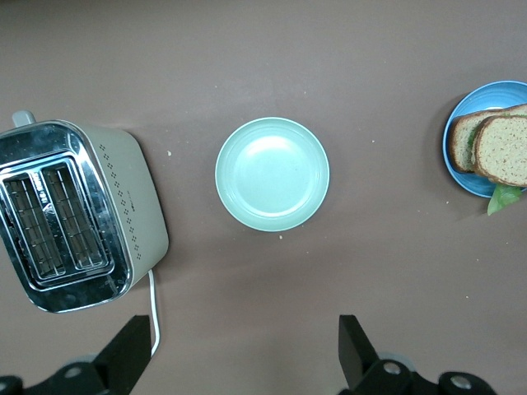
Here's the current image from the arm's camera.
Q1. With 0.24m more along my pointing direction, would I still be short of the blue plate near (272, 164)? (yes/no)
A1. yes

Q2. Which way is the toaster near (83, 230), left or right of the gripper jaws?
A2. left

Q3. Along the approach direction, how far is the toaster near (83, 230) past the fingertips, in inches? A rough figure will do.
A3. 10in

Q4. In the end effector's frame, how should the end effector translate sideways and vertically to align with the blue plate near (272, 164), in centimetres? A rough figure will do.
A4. right by 2cm / up by 9cm

